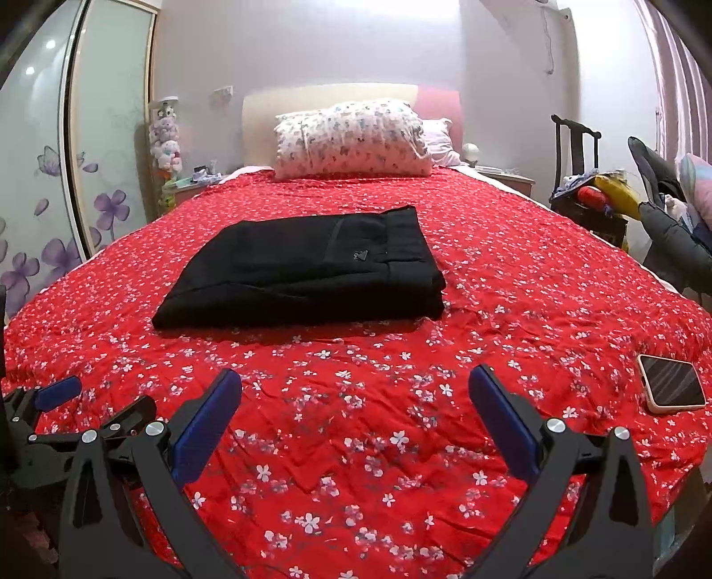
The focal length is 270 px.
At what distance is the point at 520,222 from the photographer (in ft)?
1.877

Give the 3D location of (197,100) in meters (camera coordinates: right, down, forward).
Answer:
(-1.213, -1.451, 1.472)

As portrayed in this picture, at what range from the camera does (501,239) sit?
470 mm

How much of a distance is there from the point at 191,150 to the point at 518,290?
2282 millimetres

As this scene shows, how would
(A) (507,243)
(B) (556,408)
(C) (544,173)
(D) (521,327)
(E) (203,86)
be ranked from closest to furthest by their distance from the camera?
1. (B) (556,408)
2. (D) (521,327)
3. (A) (507,243)
4. (E) (203,86)
5. (C) (544,173)

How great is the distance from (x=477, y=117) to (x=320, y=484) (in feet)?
7.215

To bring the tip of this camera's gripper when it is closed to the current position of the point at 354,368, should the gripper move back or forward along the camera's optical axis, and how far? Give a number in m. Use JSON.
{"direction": "forward", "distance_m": 0.069}

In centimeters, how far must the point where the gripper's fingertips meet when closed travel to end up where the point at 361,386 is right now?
4.9

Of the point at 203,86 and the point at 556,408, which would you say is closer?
the point at 556,408

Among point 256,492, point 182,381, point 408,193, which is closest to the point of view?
point 256,492

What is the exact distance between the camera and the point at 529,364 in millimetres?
178

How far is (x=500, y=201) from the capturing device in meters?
0.774

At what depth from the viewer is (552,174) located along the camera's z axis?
1.724 m

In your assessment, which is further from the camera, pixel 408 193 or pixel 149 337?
pixel 408 193

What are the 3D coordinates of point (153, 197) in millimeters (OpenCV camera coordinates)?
(-1654, -758, 1700)

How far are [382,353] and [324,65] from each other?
203.1cm

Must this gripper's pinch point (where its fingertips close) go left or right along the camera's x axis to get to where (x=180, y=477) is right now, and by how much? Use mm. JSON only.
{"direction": "left", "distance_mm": 50}

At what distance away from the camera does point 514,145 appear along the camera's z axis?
165.4 centimetres

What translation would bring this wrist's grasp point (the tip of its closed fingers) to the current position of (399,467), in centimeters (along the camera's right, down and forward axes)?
(2.4, 6.4, 0.1)

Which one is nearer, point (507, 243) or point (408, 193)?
point (507, 243)

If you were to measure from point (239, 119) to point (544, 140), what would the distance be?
239.2cm

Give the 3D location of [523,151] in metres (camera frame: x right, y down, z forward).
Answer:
(1.323, -1.092, 1.664)

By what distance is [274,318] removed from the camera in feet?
0.838

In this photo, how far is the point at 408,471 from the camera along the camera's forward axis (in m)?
0.128

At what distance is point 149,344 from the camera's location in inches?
9.00

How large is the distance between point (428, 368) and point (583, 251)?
0.496 metres

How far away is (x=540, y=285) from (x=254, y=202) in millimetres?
818
